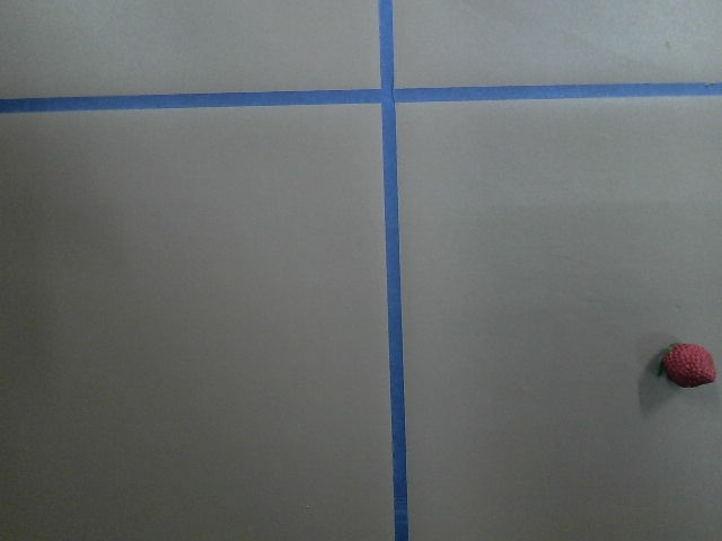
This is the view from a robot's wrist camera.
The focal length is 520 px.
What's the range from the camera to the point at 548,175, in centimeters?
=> Somewhere near 37.5 centimeters.
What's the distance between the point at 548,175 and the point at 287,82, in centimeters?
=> Approximately 19.7 centimeters.
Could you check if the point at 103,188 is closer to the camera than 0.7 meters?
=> Yes.
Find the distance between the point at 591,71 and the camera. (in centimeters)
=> That's 37.5 centimeters.
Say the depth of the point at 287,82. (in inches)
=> Roughly 14.6 inches.
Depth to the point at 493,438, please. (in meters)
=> About 0.377 meters from the camera.
